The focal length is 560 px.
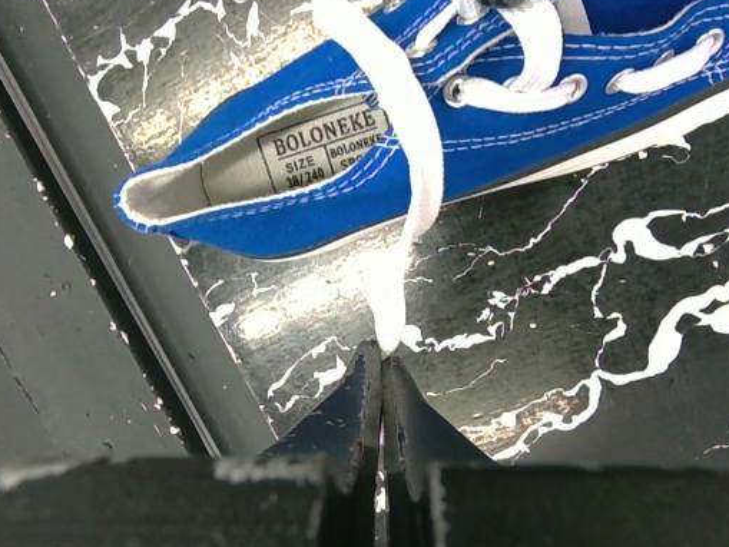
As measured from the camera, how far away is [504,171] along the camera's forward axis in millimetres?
192

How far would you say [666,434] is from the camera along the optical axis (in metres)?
0.23

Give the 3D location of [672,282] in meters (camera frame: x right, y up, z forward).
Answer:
(0.124, -0.004, 0.219)

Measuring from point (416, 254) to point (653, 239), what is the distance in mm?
95

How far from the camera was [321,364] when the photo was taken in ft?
0.82

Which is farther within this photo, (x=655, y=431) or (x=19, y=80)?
(x=19, y=80)

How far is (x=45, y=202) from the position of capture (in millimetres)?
260

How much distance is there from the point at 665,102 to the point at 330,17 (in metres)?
0.11

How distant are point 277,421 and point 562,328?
13.5cm

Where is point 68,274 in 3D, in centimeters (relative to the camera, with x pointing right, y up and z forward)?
(-13.7, -0.1, 26.4)

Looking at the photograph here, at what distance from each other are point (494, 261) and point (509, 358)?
0.139ft

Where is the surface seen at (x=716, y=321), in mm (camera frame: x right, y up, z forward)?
(142, -19, 218)

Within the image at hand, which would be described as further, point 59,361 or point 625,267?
point 59,361

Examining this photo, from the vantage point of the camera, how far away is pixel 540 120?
16.9 cm

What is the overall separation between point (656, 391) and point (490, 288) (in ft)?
0.27

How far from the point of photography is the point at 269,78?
0.630ft

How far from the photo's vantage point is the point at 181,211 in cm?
17.4

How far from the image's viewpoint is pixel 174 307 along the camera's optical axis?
0.26 meters

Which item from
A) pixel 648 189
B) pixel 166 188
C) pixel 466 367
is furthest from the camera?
pixel 466 367

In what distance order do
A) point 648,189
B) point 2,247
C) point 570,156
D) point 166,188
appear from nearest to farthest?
point 166,188, point 570,156, point 648,189, point 2,247

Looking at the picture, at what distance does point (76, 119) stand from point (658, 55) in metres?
0.23

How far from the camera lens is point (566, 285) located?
22.6cm

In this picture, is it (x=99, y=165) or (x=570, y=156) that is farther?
(x=99, y=165)
